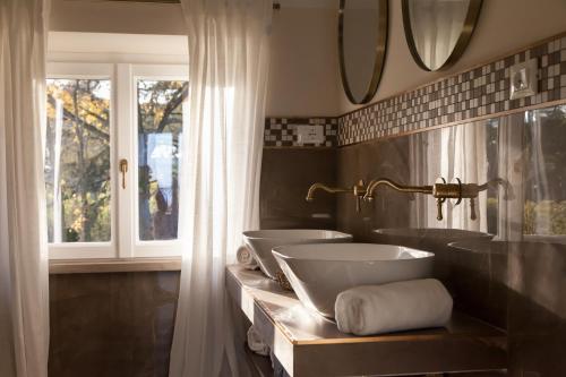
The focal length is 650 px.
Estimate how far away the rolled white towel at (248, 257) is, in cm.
269.5
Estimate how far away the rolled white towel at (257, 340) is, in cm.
279.9
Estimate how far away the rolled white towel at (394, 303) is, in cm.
147.9
